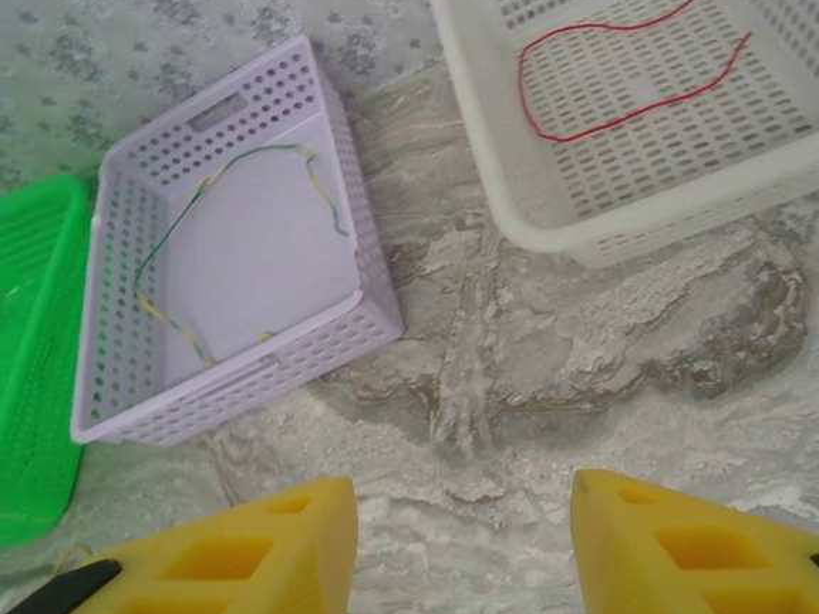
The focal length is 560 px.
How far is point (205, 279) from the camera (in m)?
0.549
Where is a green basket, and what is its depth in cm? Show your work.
Position in the image: (43, 216)
Edges: (44, 181), (44, 532)
Size in the image = 532 - 181 = 351 px
Actual size ~ 34.5 cm
Distance = focal length * actual size / size in the image = 560 * 34.5 / 351 = 55.0 cm
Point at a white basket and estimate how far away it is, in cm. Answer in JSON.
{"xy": [811, 104], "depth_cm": 38.7}
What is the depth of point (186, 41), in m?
0.530
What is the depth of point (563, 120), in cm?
46.8
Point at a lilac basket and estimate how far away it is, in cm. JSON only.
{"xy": [258, 263], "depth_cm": 53.0}
